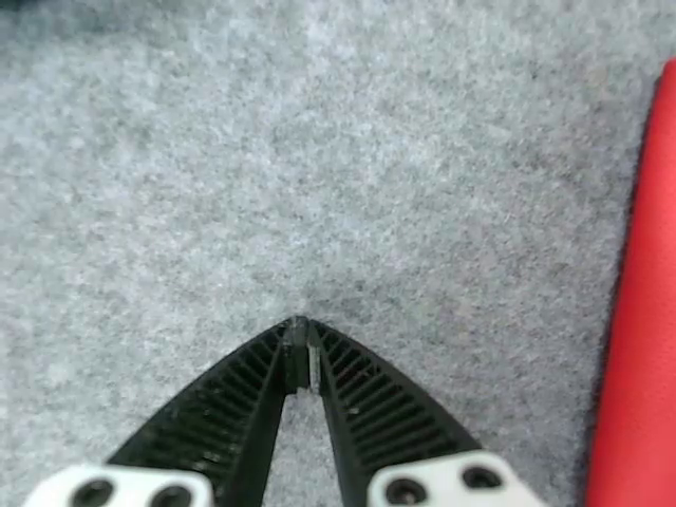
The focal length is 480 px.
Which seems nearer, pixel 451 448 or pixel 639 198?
pixel 451 448

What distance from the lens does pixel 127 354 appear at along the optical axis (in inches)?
4.75

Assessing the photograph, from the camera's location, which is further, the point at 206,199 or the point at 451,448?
the point at 206,199

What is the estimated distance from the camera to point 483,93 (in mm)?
117

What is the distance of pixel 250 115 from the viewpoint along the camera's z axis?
11.4 cm

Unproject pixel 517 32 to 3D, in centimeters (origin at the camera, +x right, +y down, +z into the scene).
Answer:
(4.5, -5.2, 11.6)

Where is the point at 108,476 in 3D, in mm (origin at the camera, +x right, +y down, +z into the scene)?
(-33, 34, 73)

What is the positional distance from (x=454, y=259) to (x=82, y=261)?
92 millimetres

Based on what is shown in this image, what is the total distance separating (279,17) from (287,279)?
62mm

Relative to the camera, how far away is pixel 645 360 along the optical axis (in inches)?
4.62

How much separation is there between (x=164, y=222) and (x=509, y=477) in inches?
3.54

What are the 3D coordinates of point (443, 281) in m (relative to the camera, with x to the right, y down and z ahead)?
(0.030, 0.008, 0.123)

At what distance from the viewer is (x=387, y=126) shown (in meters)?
0.12

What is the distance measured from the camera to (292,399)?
0.12m

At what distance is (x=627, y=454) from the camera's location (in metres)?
0.12

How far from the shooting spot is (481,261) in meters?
0.12

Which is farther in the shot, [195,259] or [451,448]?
[195,259]

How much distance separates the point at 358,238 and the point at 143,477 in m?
0.07

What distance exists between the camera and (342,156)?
0.384 feet

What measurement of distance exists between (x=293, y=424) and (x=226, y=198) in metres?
0.06

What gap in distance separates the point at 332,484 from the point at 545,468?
0.193ft
